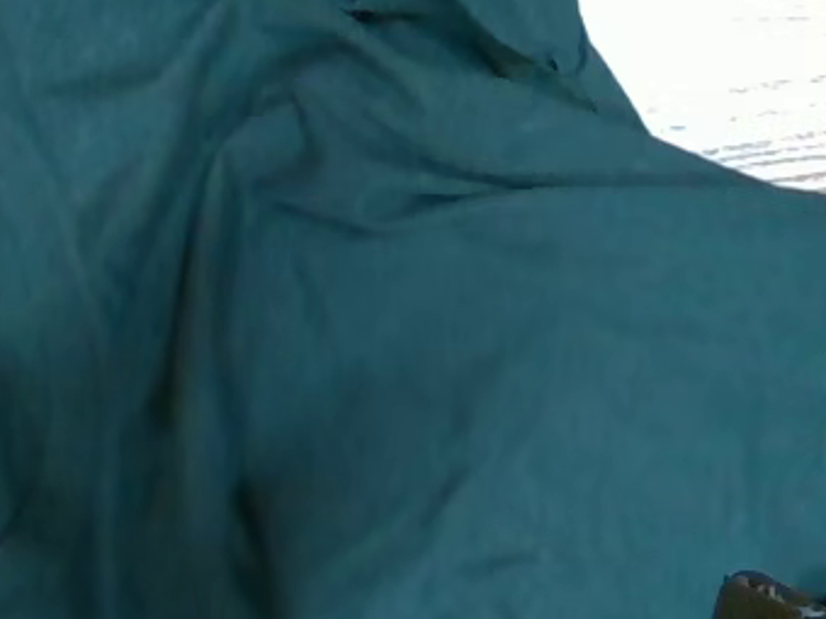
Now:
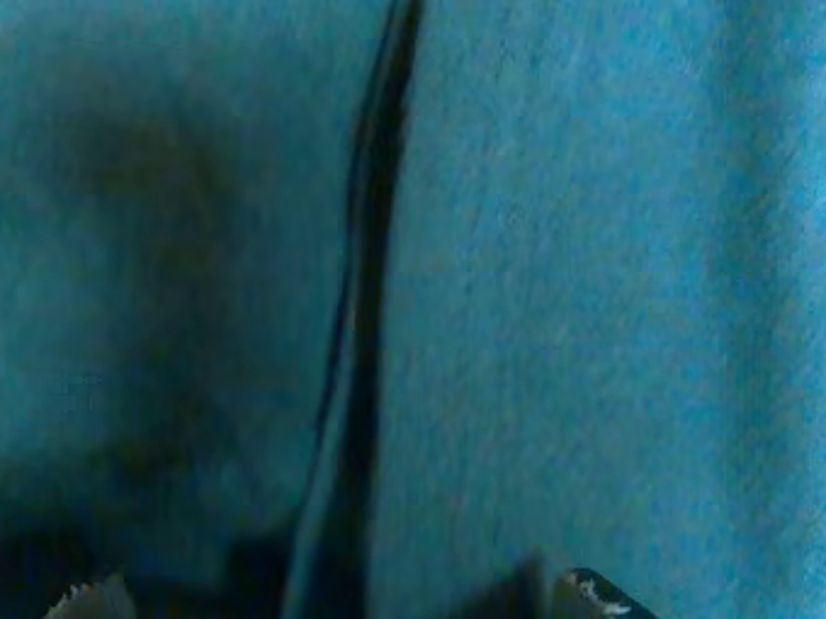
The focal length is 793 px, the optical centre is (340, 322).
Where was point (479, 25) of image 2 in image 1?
out of view
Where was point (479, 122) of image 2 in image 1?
out of view
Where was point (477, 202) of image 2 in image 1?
out of view
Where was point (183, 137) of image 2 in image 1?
out of view
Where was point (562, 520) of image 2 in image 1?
out of view
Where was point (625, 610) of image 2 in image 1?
on the gripper
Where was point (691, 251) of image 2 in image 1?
out of view
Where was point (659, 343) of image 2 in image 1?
out of view
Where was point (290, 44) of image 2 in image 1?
out of view
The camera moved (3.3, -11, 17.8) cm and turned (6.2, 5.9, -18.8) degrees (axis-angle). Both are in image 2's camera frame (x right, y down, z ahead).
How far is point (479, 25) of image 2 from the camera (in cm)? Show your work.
Match in image 1: out of view, so can't triangulate
Depth ≈ 11.2 cm
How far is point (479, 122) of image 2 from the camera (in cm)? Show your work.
Match in image 1: out of view, so can't triangulate
Depth ≈ 11.2 cm
